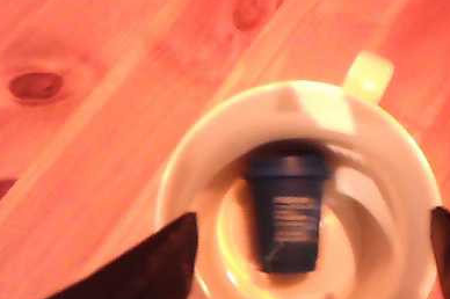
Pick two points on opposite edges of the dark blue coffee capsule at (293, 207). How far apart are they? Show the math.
True size ≈ 2.7 cm
Endpoints: (250, 210), (321, 206)
Size in the image = sqrt((321 - 250)^2 + (210 - 206)^2) = 71 px
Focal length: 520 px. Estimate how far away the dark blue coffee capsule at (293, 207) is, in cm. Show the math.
Distance = focal length * true size / size in the image = 520 * 2.7 / 71 = 19.8 cm
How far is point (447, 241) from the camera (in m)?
0.11
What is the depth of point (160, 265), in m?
0.10
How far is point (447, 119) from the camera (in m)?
0.25
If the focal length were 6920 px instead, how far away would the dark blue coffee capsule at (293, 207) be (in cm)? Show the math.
Distance = focal length * true size / size in the image = 6920 * 2.7 / 71 = 263.2 cm
